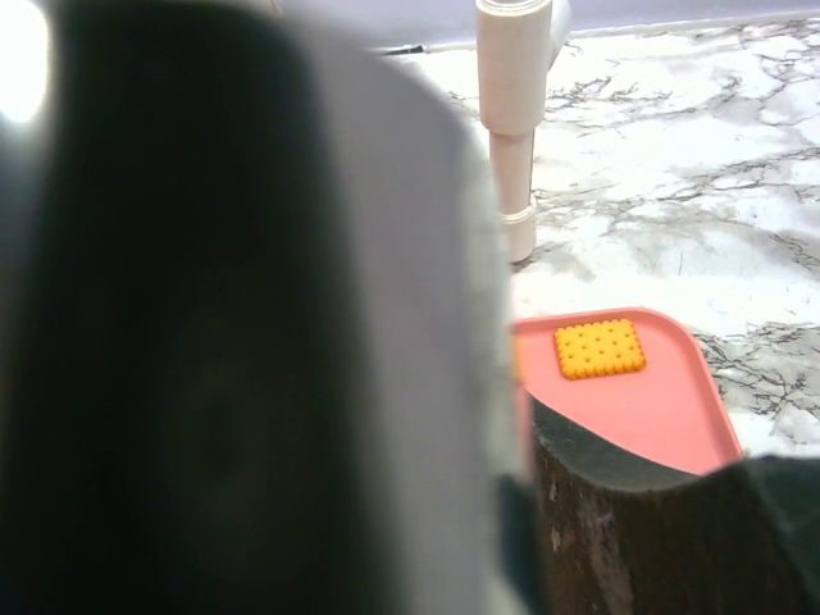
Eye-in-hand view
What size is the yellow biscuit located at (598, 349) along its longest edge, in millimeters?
46 mm
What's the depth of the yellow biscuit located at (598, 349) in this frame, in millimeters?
295 mm
